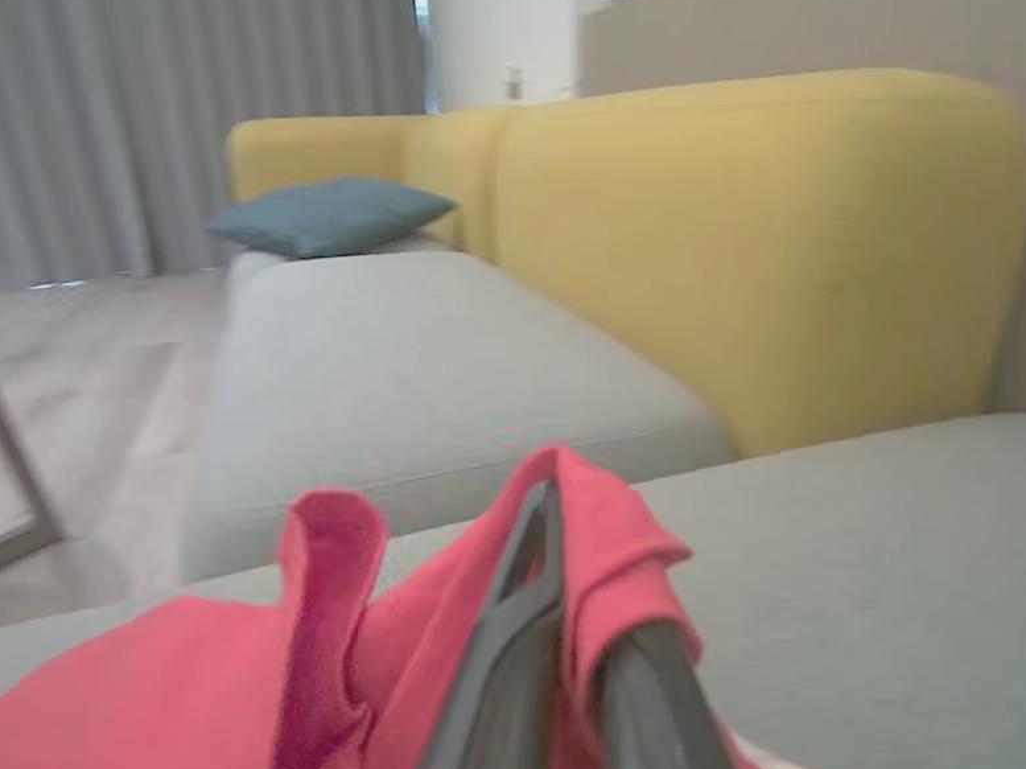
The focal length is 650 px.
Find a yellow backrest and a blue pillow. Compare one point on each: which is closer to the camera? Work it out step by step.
Yellow backrest: at (771, 222), depth ≈ 66.0 cm
Blue pillow: at (342, 216), depth ≈ 156.4 cm
Comparison: 66.0 < 156.4
Answer: yellow backrest
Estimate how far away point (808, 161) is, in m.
0.623
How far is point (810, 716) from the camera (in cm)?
28.8
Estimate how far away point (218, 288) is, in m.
2.874
